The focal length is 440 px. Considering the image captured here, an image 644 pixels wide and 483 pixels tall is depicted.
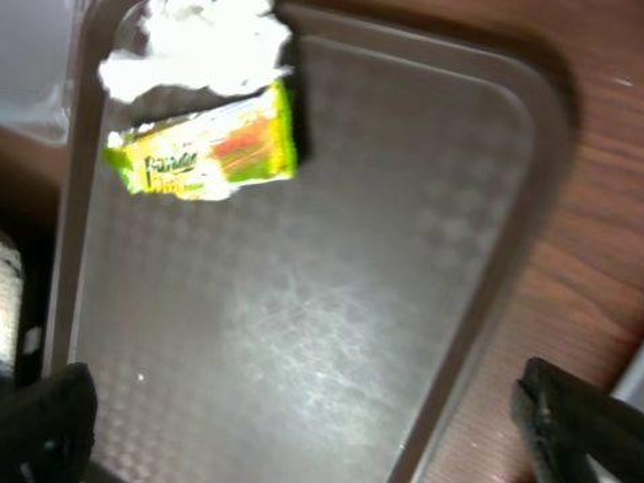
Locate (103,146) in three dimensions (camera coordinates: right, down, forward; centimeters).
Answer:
(-15.8, -6.9, 30.6)

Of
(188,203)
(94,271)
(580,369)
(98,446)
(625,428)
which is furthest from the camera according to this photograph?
(98,446)

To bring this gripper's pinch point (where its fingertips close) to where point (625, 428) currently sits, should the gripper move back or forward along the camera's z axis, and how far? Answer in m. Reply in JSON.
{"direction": "back", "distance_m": 0.028}

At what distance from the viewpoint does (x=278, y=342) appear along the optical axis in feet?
0.961

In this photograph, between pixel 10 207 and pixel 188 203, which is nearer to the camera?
pixel 188 203

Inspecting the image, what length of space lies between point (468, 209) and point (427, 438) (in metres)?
0.144

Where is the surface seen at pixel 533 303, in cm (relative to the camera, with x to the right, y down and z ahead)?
(11.4, 3.4, 24.1)

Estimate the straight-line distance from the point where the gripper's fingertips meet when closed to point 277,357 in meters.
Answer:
0.207

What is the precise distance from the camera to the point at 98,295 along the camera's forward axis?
1.093 feet

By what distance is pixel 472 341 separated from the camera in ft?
0.834

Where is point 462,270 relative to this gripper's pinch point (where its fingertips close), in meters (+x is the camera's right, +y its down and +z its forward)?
(0.084, -0.018, 0.153)

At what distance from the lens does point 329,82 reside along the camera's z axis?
0.818 ft

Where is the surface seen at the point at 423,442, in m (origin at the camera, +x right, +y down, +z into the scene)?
(0.063, 0.125, 0.275)

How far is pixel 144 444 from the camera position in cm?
35.1

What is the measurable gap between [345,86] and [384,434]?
0.709ft

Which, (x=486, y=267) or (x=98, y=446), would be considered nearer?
(x=486, y=267)

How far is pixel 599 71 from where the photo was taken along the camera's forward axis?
21.2 cm

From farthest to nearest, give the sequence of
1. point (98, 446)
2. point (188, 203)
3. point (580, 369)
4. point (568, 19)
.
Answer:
point (98, 446)
point (188, 203)
point (580, 369)
point (568, 19)

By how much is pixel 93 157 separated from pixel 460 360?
28.7 cm

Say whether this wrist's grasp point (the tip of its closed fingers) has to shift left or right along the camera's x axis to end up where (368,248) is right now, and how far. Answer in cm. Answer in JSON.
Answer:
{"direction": "right", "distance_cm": 3.3}

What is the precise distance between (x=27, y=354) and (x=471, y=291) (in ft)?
1.180

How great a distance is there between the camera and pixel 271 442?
31.0cm

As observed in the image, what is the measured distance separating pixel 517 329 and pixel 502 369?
1.01 inches

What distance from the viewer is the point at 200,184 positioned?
0.280m

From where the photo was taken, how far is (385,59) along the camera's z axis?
0.781 ft

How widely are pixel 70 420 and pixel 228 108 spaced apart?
21.1cm

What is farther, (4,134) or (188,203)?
(4,134)
